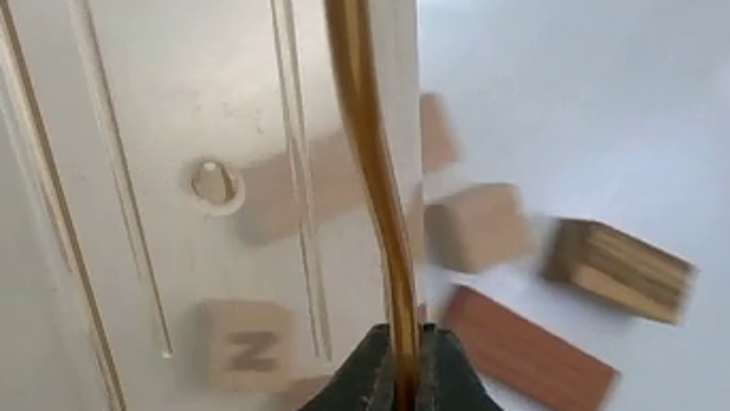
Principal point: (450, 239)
1. Find the red-brown bar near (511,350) in the camera frame (x right, y down, z forward) and report its coordinates in m.
(0.027, 0.048, 0.364)
